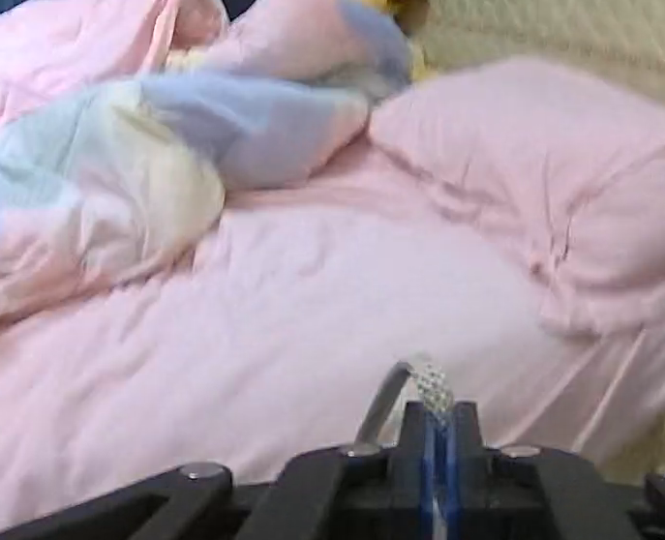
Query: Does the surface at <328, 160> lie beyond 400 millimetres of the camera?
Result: Yes
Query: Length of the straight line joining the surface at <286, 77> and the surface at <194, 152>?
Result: 318 millimetres
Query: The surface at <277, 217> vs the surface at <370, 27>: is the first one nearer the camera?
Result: Yes
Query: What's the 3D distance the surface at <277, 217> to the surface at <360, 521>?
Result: 784 millimetres
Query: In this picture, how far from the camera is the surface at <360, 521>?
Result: 90 millimetres
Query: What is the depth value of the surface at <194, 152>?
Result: 876 millimetres
